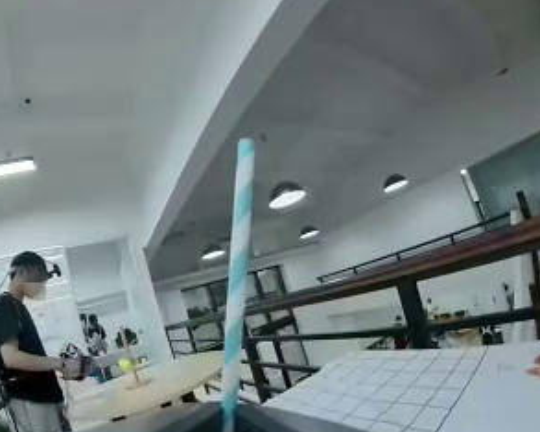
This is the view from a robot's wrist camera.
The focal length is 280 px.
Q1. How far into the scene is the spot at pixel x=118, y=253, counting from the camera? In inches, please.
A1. The spot at pixel x=118, y=253 sits about 142.1 inches away.

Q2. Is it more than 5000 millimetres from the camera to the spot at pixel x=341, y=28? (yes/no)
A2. no

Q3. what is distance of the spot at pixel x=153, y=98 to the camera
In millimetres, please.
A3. I'd say 2539 millimetres.

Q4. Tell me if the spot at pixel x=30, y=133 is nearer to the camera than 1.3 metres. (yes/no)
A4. no

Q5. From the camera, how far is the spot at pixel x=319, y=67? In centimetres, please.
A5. Maybe 352.1 centimetres.

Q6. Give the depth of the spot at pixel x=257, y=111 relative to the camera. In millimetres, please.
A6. Estimated at 3816 millimetres.

